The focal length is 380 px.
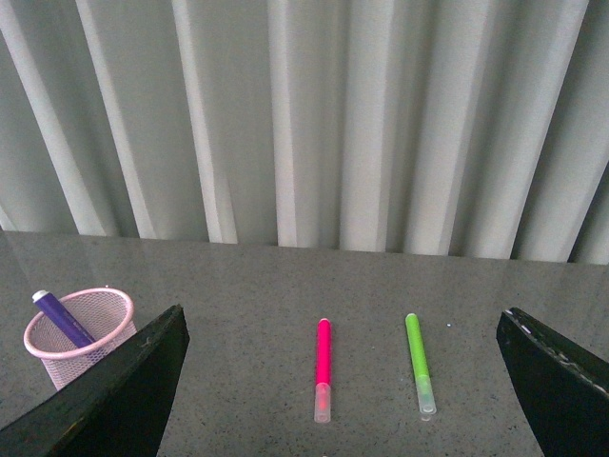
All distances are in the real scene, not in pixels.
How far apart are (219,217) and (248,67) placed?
241 millimetres

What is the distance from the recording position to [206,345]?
45.3 centimetres

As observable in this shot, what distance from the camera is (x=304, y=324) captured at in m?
0.483

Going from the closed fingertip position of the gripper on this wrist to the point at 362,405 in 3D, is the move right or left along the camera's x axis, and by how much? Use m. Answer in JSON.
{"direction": "right", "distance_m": 0.049}

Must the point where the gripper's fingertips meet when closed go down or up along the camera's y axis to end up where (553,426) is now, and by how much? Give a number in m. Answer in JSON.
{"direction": "down", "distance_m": 0.018}

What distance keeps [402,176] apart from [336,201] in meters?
0.117

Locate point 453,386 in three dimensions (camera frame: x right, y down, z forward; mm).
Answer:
(156, 160, 395)

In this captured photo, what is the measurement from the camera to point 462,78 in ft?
1.616

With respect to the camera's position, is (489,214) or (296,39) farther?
(489,214)

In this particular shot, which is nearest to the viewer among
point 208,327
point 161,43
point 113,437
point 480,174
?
point 113,437

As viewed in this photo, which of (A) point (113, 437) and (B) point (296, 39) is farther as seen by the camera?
(B) point (296, 39)

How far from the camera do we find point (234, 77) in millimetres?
547

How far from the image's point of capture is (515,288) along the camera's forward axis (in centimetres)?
54.8

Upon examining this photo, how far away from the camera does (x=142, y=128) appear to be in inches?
22.79

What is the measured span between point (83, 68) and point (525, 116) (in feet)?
2.123

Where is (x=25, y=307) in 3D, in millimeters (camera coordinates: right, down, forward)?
(-389, 104, 522)

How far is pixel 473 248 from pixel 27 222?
32.23 inches

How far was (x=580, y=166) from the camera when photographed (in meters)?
0.519

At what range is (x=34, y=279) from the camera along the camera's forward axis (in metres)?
0.579

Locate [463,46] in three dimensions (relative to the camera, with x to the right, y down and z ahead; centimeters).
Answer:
(20.1, -23.7, 47.6)

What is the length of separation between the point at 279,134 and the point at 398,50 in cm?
19.5

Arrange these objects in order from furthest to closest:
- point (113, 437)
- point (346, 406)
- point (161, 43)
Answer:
point (161, 43)
point (346, 406)
point (113, 437)

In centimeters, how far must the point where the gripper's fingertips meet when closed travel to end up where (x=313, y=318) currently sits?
40.2

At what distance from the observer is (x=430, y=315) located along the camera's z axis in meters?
0.495

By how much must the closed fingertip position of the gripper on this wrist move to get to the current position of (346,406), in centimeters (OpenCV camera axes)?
(3.4, 15.0, 27.7)

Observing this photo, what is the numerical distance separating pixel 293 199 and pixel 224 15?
0.274 metres
